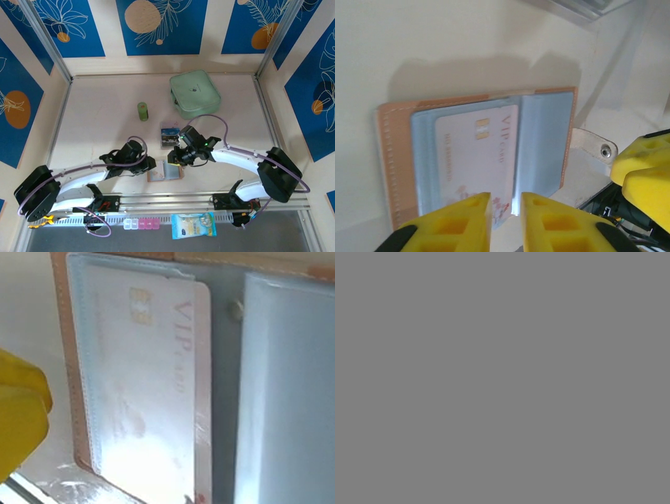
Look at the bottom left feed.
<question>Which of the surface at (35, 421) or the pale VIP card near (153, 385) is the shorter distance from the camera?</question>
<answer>The surface at (35, 421), by the look of it.</answer>
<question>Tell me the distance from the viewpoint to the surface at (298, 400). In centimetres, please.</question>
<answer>It's 12.8 cm away.</answer>
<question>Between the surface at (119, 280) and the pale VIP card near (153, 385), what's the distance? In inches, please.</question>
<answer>~1.4 in</answer>
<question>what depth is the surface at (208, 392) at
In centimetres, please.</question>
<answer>Looks like 14.7 cm.</answer>
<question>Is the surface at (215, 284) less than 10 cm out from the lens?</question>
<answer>Nope.</answer>
